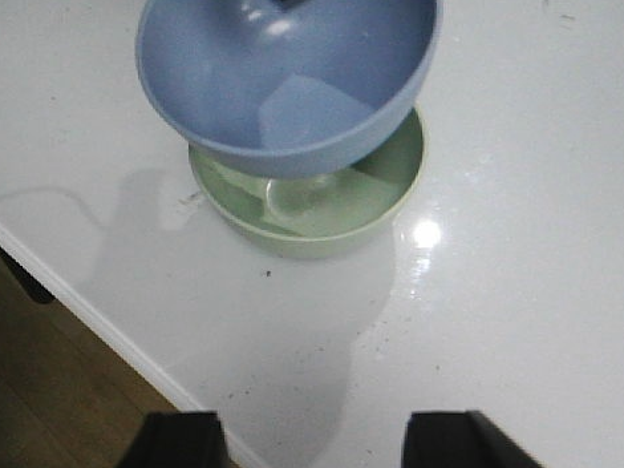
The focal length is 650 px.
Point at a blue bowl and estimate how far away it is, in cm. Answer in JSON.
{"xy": [287, 91], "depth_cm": 36.5}
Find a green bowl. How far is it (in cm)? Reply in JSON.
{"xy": [317, 217], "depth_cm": 40.3}
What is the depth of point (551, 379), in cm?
36.1
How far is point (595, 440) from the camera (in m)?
0.34
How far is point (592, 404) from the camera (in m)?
0.35
